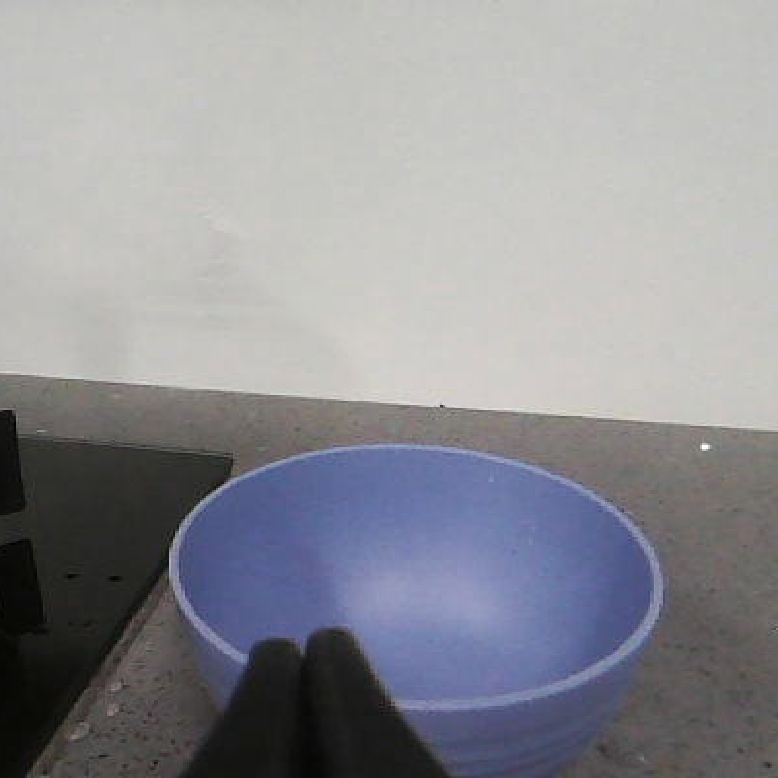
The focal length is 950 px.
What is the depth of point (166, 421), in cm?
56.5
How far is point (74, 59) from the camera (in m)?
0.56
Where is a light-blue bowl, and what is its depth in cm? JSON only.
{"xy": [419, 605], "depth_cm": 35.7}
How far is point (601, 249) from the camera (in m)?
0.55
